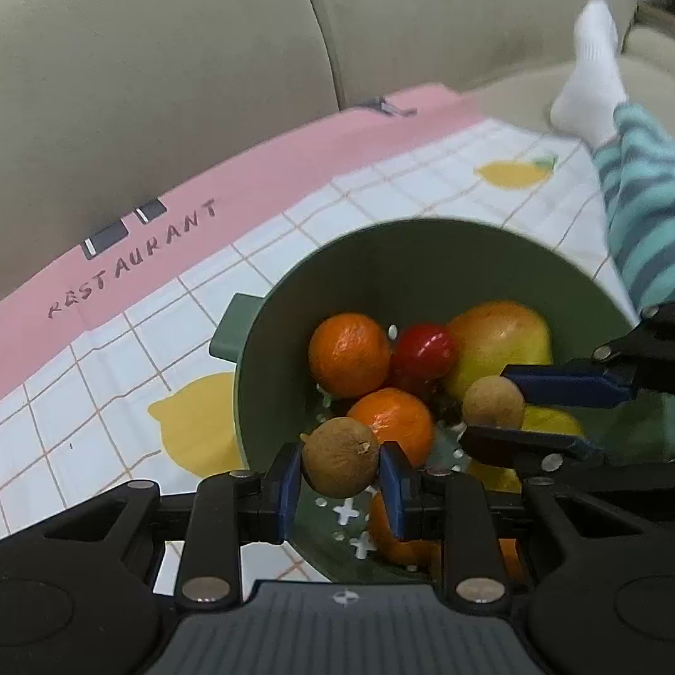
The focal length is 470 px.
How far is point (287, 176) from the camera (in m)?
0.38
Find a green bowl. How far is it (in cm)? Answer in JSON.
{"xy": [280, 312], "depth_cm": 21.0}
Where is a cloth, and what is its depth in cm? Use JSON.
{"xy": [92, 376], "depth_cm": 27.8}
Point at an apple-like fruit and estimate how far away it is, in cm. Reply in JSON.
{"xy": [498, 334], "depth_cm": 22.3}
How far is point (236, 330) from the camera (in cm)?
19.2
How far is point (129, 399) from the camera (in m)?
0.27
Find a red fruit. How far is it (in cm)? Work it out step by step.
Location: (423, 349)
Edges: (394, 346), (457, 357)
Apparent span = √((457 − 394)² + (357 − 346)²) = 64 px
Actual span ≈ 3.2 cm
Depth = focal length × actual span / apparent span = 470 × 3.2 / 64 = 23.5 cm
